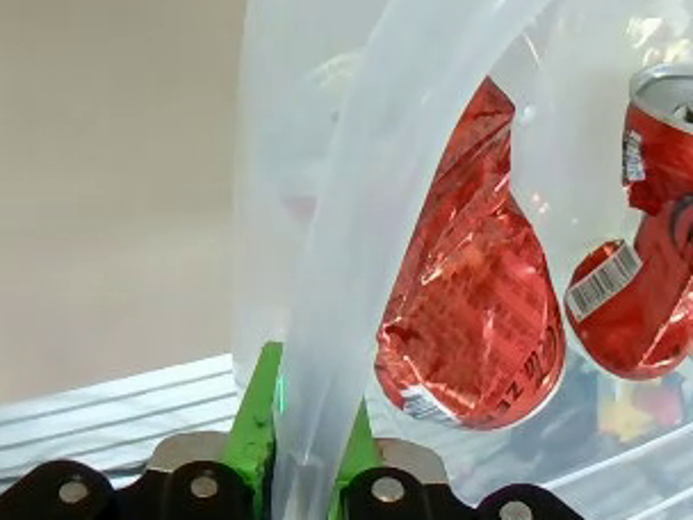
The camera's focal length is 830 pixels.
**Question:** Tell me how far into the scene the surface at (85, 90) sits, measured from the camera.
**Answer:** Around 33.4 centimetres

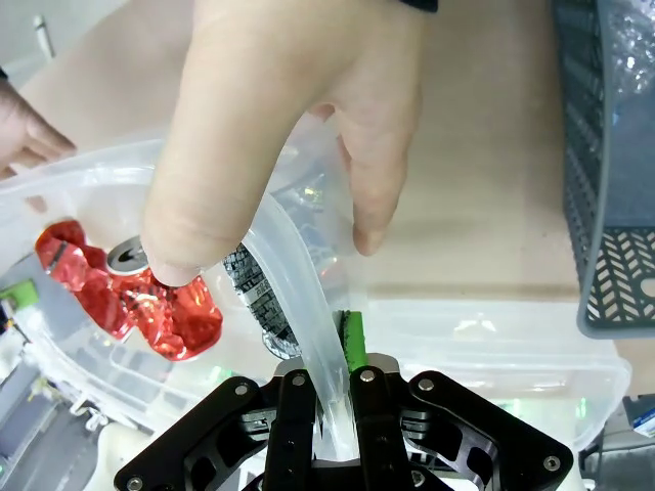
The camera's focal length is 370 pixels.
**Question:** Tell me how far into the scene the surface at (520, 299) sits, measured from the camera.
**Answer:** Around 35.7 centimetres

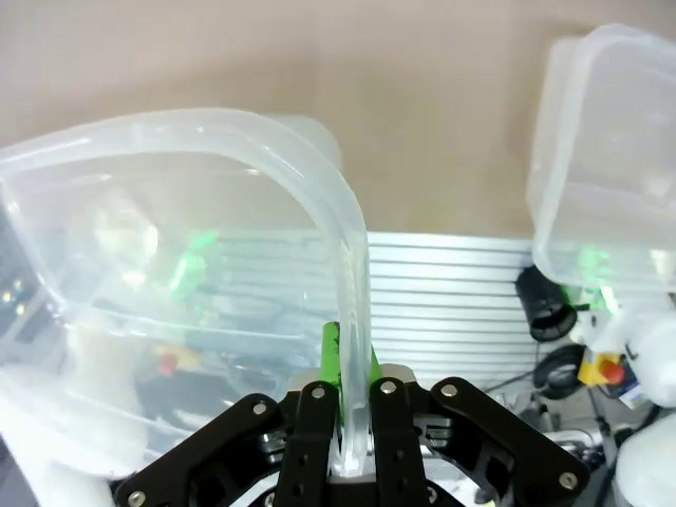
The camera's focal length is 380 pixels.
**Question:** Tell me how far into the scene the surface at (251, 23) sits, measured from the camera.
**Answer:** Around 27.3 centimetres

